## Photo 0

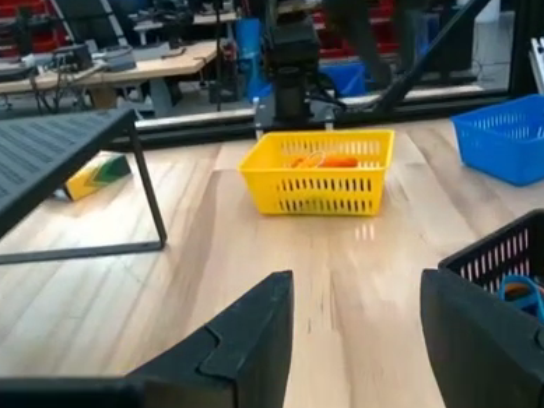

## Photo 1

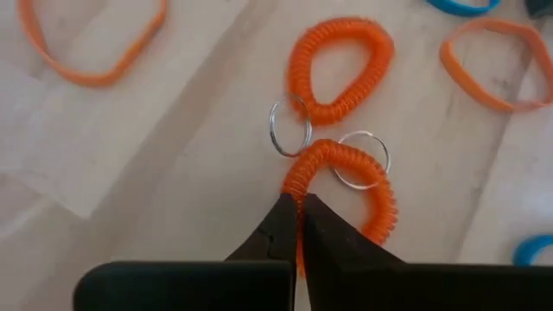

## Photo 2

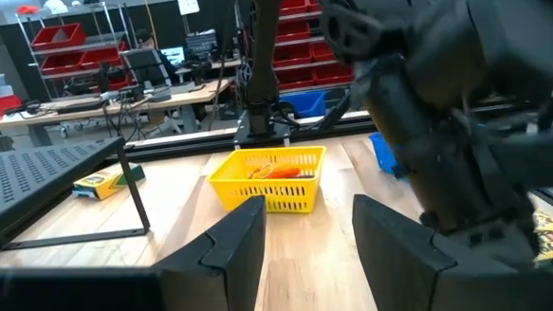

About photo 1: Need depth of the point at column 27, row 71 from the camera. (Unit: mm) 105
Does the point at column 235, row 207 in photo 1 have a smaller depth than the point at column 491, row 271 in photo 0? Yes.
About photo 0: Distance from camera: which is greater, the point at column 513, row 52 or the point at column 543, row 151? point at column 513, row 52
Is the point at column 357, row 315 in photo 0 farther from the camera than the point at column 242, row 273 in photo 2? Yes.
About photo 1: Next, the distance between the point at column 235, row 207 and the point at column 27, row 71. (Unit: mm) 94
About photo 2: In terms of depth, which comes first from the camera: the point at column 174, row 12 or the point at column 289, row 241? point at column 289, row 241
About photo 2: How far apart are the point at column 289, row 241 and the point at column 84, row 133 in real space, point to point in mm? 3963
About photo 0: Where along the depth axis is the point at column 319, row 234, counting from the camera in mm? 439
